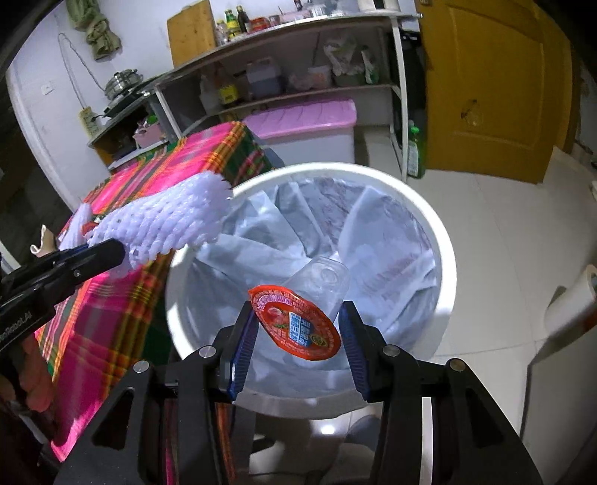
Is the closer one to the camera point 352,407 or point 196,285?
point 352,407

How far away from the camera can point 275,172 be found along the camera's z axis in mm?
254

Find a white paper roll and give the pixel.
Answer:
(574,298)

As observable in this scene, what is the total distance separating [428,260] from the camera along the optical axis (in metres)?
0.167

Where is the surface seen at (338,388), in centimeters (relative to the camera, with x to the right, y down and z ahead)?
(2.5, 8.2, 11.8)

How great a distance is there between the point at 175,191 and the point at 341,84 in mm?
1074

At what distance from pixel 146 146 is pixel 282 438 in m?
1.379

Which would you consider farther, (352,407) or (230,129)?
(230,129)

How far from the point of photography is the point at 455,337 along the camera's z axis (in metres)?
0.488

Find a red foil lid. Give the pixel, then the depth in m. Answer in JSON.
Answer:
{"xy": [299, 325], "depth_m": 0.093}

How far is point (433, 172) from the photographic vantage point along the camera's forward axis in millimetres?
910

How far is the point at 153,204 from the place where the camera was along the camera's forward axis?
10.7cm

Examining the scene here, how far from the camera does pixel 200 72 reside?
34.03 inches

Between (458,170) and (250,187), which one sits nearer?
(250,187)

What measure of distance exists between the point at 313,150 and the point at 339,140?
0.110 metres

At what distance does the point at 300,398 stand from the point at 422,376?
0.074 meters

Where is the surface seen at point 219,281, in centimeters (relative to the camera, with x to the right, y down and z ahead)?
(-8.2, 3.3, 23.3)

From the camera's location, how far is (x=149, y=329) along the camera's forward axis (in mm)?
155

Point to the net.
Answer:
(167, 223)

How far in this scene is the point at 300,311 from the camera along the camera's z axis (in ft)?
0.288
